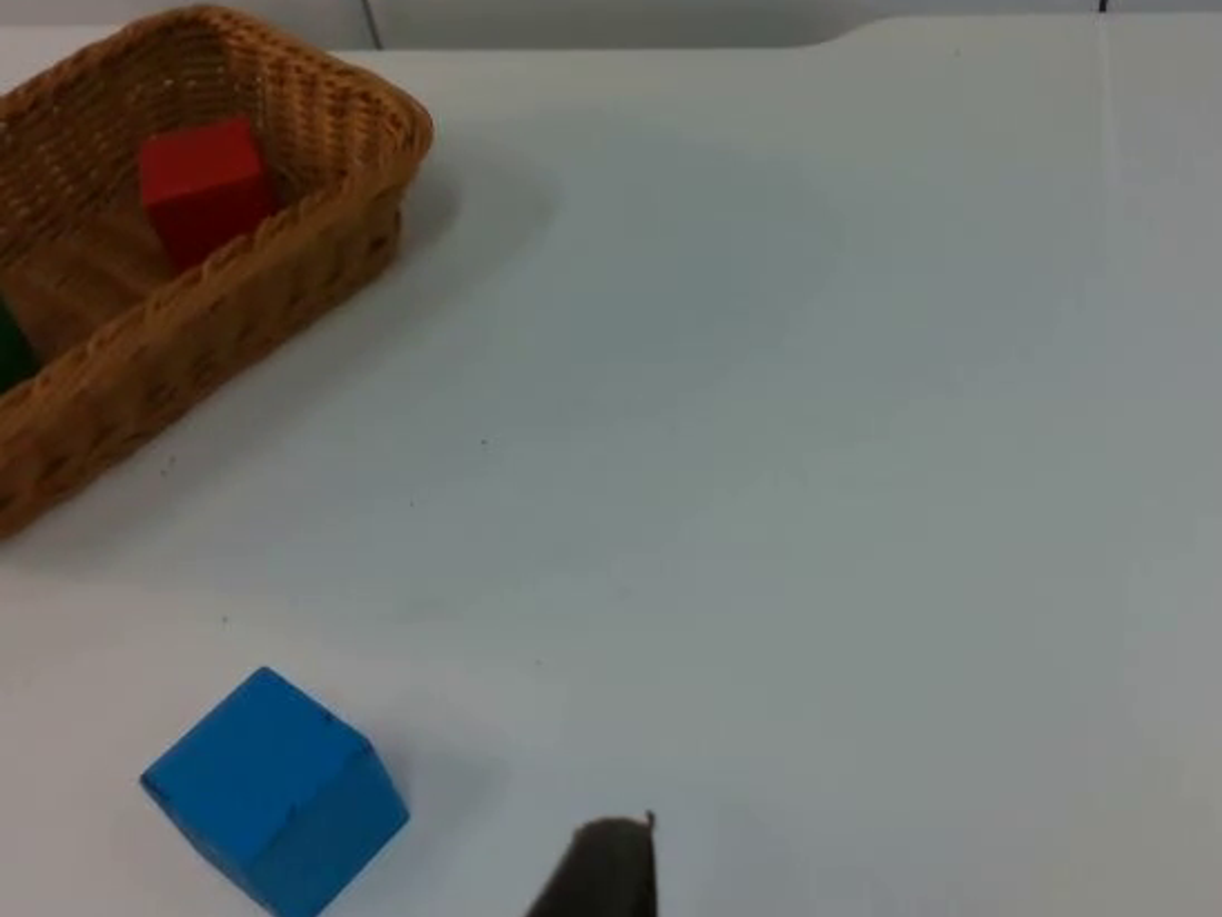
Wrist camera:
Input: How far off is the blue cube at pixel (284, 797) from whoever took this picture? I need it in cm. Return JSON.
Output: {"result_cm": 39.1}
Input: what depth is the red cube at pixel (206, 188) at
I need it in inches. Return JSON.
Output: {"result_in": 22.4}
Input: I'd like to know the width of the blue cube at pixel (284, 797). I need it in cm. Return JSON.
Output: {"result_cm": 6.6}
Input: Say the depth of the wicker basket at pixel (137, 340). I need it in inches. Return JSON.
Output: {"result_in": 19.9}
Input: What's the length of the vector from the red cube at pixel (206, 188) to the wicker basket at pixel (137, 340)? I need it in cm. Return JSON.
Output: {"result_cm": 9.5}
